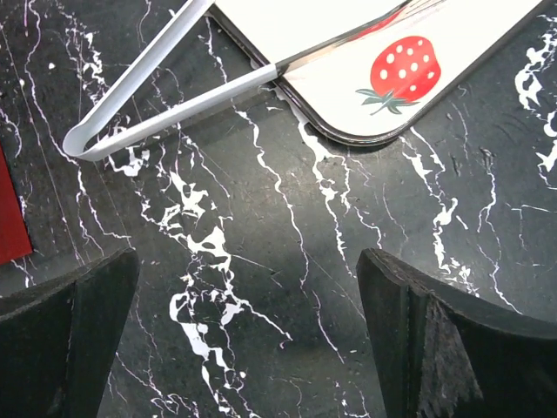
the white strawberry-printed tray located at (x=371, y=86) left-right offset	Right by 8 cm.
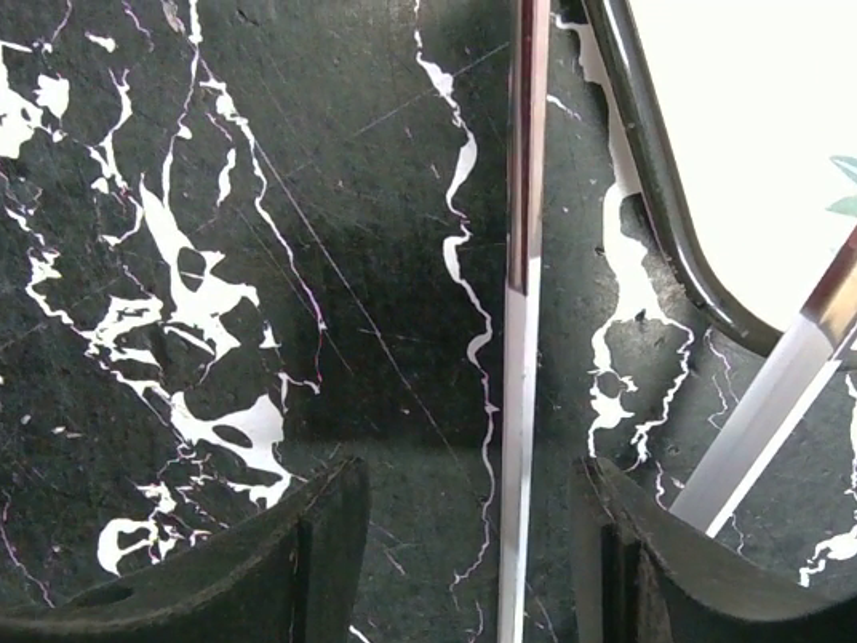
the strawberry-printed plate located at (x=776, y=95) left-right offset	Right by 6 cm.
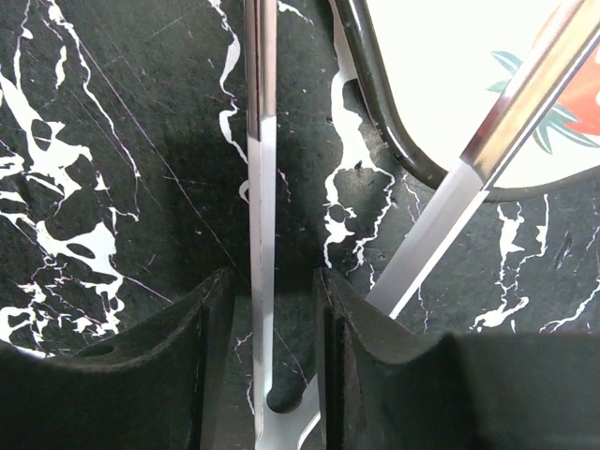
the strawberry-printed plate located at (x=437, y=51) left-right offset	Right by 5 cm.
